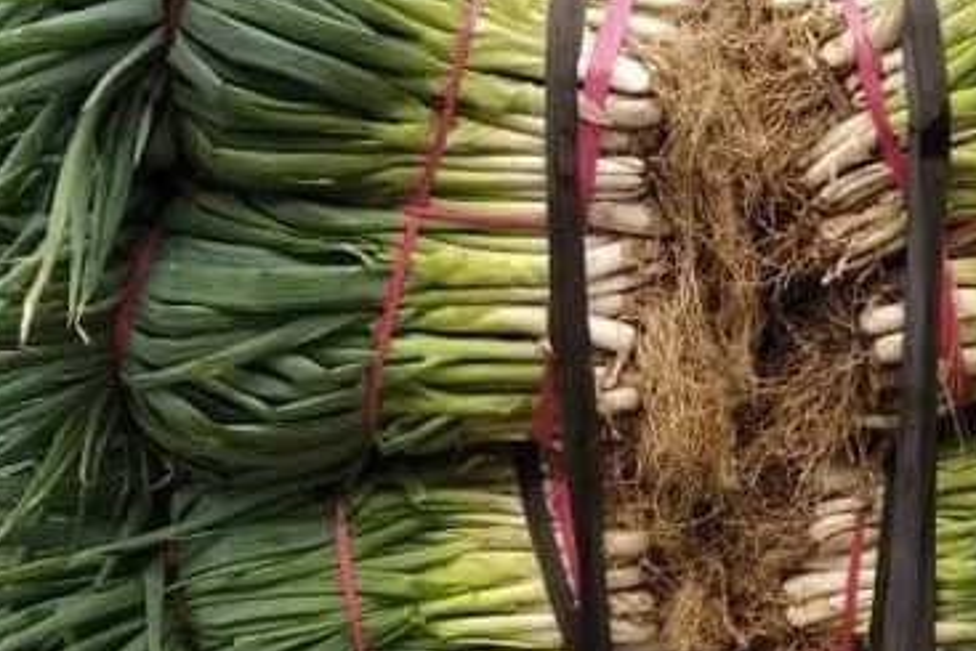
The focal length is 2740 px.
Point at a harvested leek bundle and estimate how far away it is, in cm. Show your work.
Location: (397, 593)
Edges: (184, 604), (652, 599)
Apparent size = sqrt((652 - 184)**2 + (604 - 599)**2) = 468 px
Real size ~ 43.3 cm
Distance = focal length * real size / apparent size = 2740 * 43.3 / 468 = 253.5 cm
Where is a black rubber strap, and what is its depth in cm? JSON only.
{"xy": [578, 344], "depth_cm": 248.4}
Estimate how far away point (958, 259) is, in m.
2.51
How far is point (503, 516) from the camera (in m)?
2.55
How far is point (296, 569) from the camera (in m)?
2.54
